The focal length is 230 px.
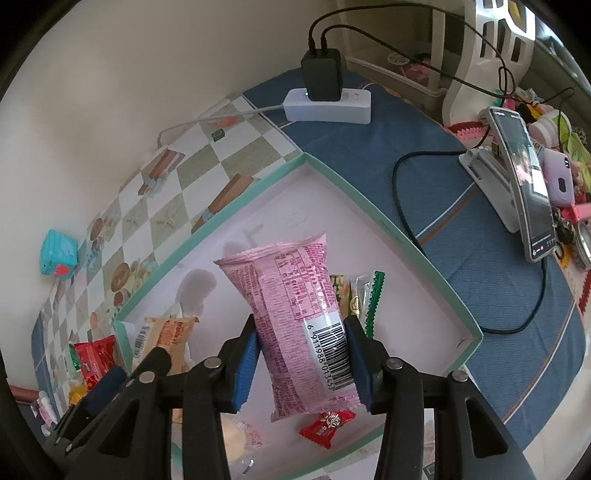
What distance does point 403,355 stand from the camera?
15.9 cm

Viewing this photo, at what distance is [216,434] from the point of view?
0.146 ft

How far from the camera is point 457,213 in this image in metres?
0.19

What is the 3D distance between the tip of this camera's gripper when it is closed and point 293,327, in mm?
31

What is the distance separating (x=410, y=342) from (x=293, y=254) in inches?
4.98

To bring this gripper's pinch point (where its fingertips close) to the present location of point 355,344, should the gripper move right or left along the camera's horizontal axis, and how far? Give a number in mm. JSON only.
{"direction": "right", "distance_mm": 22}

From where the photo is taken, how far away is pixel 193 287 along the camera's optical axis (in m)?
0.22

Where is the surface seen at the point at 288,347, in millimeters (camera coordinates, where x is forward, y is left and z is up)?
(98, 5, -39)

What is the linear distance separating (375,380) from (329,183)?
18.5 cm

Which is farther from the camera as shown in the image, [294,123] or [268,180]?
[294,123]

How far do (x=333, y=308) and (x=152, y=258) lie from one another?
0.829ft

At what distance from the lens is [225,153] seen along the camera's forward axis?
278 mm

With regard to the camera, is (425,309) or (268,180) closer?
(425,309)

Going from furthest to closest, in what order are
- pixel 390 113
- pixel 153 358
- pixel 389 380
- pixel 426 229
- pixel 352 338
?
1. pixel 390 113
2. pixel 426 229
3. pixel 153 358
4. pixel 352 338
5. pixel 389 380

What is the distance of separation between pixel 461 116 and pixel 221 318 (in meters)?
0.40

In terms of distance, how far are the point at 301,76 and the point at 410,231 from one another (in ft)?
1.16

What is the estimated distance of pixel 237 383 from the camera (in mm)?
68

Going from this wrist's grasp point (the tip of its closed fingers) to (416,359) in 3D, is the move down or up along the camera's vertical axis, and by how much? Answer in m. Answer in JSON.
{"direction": "down", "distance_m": 0.045}

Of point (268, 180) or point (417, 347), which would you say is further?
point (268, 180)

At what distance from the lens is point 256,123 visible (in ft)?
0.94

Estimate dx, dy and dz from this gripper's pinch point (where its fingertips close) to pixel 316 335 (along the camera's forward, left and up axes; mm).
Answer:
(-31, -6, 3)

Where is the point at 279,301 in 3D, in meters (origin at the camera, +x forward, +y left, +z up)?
(0.102, 0.009, -0.019)

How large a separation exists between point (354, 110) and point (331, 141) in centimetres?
5.5

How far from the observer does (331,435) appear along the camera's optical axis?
14.0 cm

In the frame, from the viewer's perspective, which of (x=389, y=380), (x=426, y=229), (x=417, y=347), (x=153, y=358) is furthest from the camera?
(x=426, y=229)

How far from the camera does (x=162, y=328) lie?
0.16 m

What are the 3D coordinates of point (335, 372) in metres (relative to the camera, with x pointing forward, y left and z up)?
(0.094, -0.016, -0.051)
